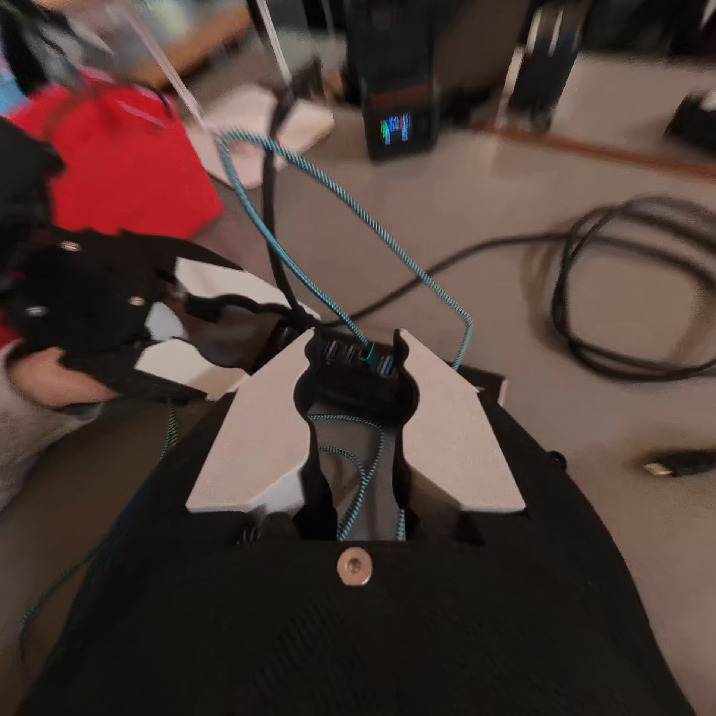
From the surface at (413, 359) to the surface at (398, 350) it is 2cm.
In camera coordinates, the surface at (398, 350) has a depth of 13cm.
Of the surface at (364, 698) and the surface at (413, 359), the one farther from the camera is the surface at (413, 359).
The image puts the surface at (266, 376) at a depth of 10cm.
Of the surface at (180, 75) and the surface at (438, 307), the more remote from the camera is the surface at (180, 75).
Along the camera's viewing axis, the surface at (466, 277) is 25cm out.
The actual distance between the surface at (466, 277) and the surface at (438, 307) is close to 4cm.
